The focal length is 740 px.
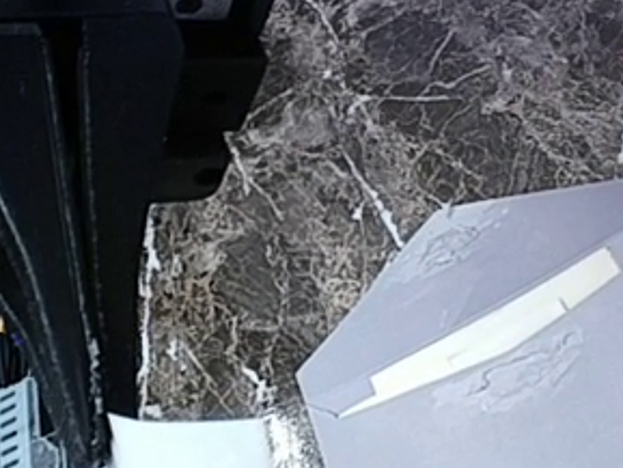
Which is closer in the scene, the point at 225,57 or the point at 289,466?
the point at 225,57

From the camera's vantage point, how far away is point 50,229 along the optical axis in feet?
0.383

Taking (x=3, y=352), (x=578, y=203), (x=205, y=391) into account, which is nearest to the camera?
(x=578, y=203)

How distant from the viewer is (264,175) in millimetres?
494

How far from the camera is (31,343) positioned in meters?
0.132

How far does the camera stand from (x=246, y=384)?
0.418 meters

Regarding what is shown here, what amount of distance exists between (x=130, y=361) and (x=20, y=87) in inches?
2.00

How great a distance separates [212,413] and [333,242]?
123 millimetres

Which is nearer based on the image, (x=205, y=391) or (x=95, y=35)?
(x=95, y=35)

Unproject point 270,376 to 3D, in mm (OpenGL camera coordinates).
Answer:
(-22, -80, -414)

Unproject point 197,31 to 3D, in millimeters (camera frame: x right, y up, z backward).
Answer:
(-25, 46, -163)

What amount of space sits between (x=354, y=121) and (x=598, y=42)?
167 millimetres

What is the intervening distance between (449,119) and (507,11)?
92mm

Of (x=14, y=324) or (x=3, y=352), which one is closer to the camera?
(x=14, y=324)

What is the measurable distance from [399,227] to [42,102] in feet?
1.059

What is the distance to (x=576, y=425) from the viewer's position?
1.065 ft

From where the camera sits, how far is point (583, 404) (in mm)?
328

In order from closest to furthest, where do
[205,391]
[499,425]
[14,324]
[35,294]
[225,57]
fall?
[35,294], [14,324], [225,57], [499,425], [205,391]

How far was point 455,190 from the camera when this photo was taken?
424 mm

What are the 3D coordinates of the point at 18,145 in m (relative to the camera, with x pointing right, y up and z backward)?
(-0.049, 0.015, -0.117)

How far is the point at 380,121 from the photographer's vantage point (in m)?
0.473

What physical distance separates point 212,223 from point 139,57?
366mm

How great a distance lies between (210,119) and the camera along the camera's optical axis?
0.592ft
